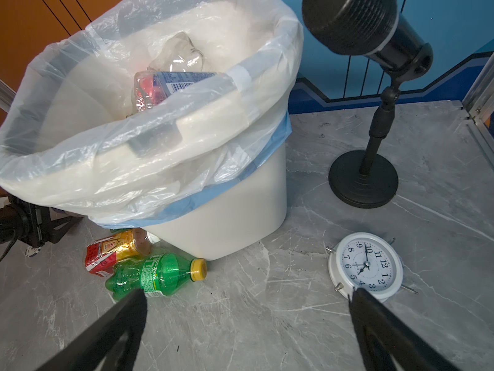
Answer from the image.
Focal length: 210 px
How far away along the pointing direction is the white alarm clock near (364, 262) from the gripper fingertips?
I'd say 5.6 inches.
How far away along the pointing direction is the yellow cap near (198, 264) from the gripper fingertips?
I'd say 7.0 inches.
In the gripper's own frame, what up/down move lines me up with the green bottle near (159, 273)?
For the arm to point straight at the green bottle near (159, 273), its up/down shift in the gripper's frame is 7.0 inches down.
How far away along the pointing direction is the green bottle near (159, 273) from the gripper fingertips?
I'd say 6.5 inches.
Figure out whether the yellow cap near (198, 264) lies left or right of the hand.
Left!
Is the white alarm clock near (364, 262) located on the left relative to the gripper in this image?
No.
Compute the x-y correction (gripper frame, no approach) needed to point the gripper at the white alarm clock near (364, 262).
It's 6.4 inches right and 5.3 inches down in the gripper's frame.
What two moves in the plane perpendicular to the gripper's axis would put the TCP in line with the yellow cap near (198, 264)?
In the gripper's own frame, pointing the fingers straight at the yellow cap near (198, 264) calls for a shift of 3.0 inches left and 6.8 inches down.
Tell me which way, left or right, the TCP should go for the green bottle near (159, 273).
The green bottle near (159, 273)? left.
